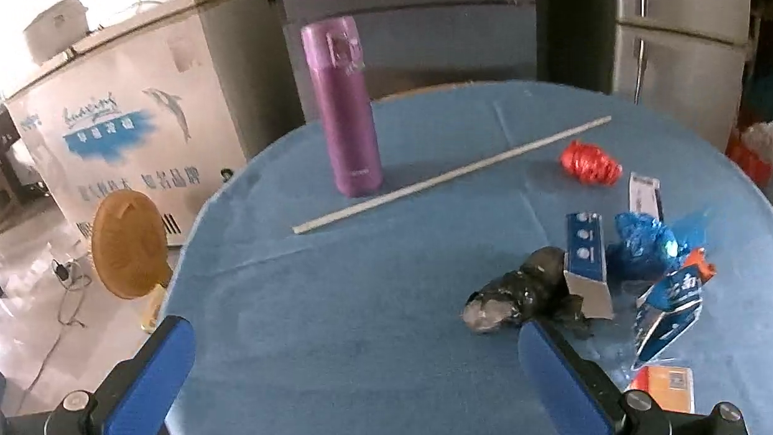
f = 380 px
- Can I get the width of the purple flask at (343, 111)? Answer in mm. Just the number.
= 62
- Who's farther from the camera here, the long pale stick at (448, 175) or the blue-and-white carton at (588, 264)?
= long pale stick
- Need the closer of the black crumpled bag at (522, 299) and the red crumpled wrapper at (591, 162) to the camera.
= black crumpled bag
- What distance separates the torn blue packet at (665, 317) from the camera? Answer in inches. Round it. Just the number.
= 9
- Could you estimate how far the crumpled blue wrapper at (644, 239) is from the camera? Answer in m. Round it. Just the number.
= 0.28
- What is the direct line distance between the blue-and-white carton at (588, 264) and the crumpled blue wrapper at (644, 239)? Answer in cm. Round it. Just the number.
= 7
